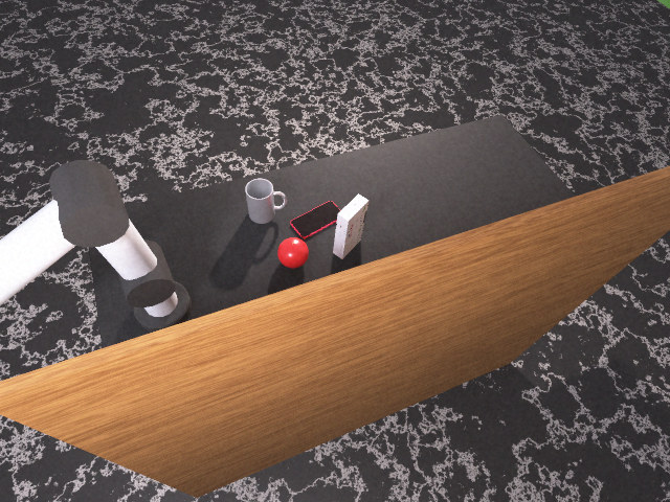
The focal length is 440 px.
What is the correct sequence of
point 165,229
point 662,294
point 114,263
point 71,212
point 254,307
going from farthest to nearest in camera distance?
1. point 662,294
2. point 165,229
3. point 114,263
4. point 71,212
5. point 254,307

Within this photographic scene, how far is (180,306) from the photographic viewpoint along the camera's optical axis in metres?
1.082

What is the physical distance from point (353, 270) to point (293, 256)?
1.632 feet

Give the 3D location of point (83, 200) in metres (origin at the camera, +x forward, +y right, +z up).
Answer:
(0.692, -0.398, 0.080)

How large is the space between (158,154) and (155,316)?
1883 millimetres

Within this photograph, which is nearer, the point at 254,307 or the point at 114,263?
the point at 254,307

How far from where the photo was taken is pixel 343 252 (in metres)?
1.207

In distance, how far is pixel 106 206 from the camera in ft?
2.301

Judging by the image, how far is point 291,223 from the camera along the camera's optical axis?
1.281 m

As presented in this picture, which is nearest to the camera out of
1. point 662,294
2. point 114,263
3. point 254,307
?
point 254,307

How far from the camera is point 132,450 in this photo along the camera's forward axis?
905mm

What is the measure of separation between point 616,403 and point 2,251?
235.3 centimetres

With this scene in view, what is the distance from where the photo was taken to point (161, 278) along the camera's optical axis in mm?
918

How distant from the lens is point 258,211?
1.236m

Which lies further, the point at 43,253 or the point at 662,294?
the point at 662,294

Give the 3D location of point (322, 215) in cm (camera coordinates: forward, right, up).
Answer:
(130.4, -3.6, 10.4)

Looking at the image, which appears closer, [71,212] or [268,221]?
[71,212]

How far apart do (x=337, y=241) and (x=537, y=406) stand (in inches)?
55.57

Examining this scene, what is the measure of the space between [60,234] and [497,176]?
4.137ft

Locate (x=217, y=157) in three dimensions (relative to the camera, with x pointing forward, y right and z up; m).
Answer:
(2.685, -0.722, 0.575)

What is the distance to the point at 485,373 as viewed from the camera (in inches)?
80.46

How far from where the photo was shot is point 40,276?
2.158 meters

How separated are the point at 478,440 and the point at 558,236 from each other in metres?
1.324
